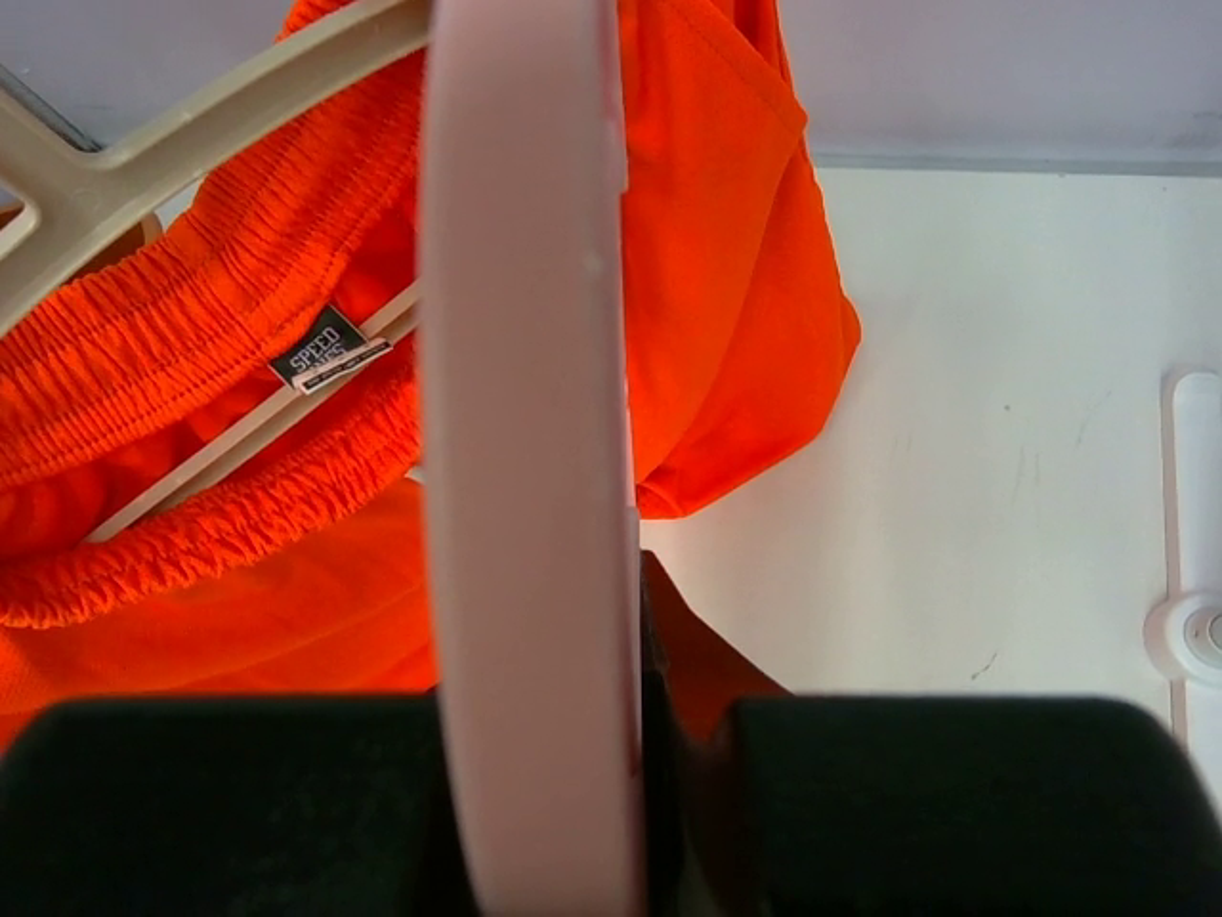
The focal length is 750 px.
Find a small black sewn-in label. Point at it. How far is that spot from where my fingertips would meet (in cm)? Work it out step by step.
Where the fingertips would meet: at (609, 564), depth: about 14.9 cm
Small black sewn-in label: at (333, 335), depth: about 25.2 cm
Forward = object depth - fingertip depth = 25.2 - 14.9 = 10.3 cm
Right of the fingertips: about -9.5 cm
Down from the fingertips: about -6.4 cm
Straight-line distance = sqrt(forward^2 + right^2 + down^2) = sqrt(10.3^2 + (-9.5)^2 + (-6.4)^2) = 15.4 cm
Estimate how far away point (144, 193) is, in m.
0.180
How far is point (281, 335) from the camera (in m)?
0.244
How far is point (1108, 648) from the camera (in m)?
0.487
